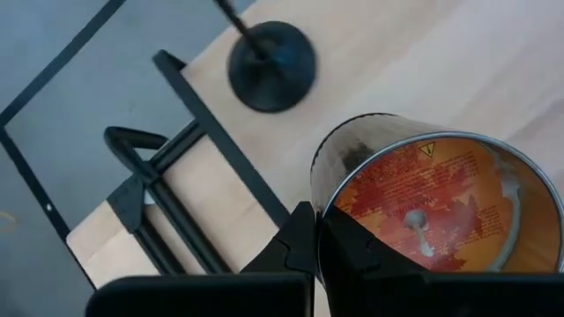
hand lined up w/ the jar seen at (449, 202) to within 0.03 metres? no
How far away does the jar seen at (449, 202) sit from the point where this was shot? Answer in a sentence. The depth at the jar seen at (449, 202) is 0.126 metres.
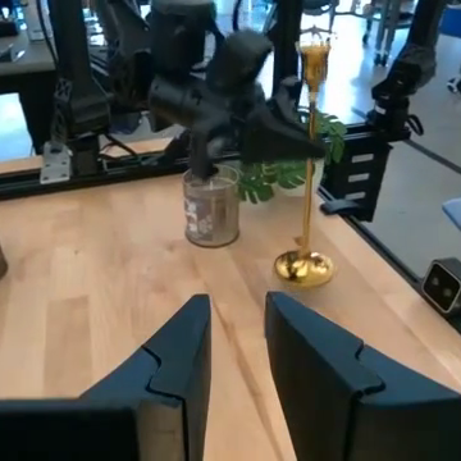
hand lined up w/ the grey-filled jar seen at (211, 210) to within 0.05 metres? no
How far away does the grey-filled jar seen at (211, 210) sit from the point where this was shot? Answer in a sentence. The depth at the grey-filled jar seen at (211, 210) is 0.539 metres.
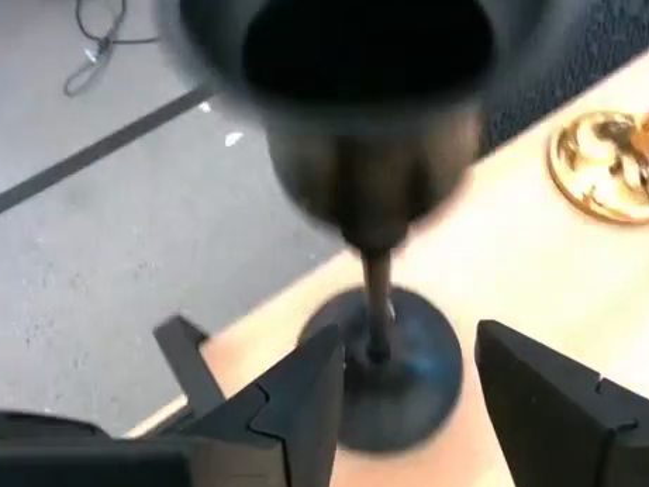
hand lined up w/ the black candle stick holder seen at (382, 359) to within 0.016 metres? no
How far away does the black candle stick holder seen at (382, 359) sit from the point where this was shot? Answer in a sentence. The depth at the black candle stick holder seen at (382, 359) is 0.167 metres.
